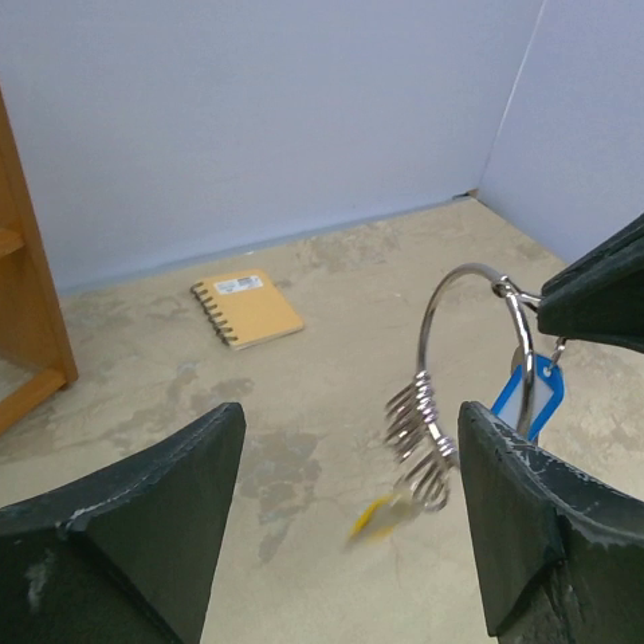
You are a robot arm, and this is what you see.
**Question:** Suppose the image is mirrored so that its left and right trade places. Is the blue tag at column 549, row 376 then on the right or left side?
**Answer:** left

**Question:** If the tan spiral notebook tows the blue tag at column 549, row 376 behind it, which way is the pair heading in the image, right or left?
**Answer:** left

**Question:** Would it be correct to say the yellow-tagged key at column 396, row 509 sits farther from the lens than the blue tag at column 549, row 376?
**Answer:** yes

**Question:** If the wrist camera were aimed at the tan spiral notebook, which way should it pan to aim at the yellow-tagged key at column 396, row 509, right or left?
**Answer:** right

**Question:** In a NumPy image array indexed as img[row, col] with row 0 at the top, is the row index of the tan spiral notebook smaller than that of the yellow-tagged key at column 396, row 509?
**Answer:** yes

**Question:** A robot ignoring depth compares the image sizes of the tan spiral notebook and the blue tag at column 549, row 376. Would it underestimate or overestimate the true size of the tan spiral notebook relative to the blue tag at column 549, row 376?
**Answer:** underestimate

